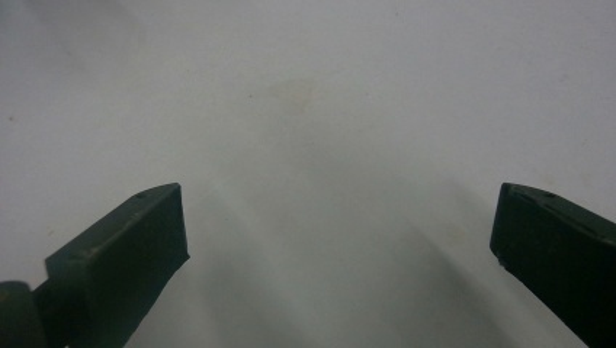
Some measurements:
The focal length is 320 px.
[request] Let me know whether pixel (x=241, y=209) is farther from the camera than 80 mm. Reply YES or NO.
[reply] YES
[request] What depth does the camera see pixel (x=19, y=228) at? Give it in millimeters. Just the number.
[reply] 110
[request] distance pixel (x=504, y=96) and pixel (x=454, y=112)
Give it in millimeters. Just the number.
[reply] 28
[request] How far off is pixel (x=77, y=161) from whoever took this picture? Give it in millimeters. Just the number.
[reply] 123
